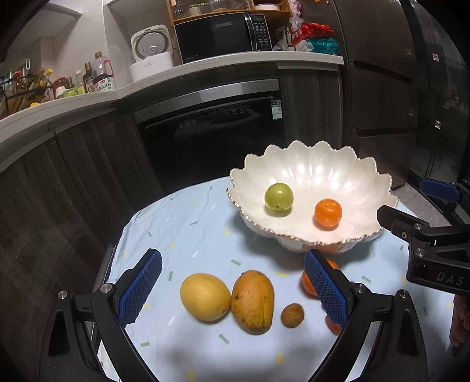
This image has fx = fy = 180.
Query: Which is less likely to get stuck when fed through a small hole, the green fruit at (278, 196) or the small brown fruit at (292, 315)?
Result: The small brown fruit.
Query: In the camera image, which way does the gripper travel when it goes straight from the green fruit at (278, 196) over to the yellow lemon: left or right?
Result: Left.
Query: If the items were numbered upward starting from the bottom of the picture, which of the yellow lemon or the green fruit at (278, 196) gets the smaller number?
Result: The yellow lemon.
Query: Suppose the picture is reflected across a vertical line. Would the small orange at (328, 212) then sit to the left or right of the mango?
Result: Left.
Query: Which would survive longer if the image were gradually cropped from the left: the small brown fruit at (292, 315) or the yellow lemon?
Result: The small brown fruit.
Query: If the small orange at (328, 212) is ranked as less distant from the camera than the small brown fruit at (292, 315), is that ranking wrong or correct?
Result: Wrong.
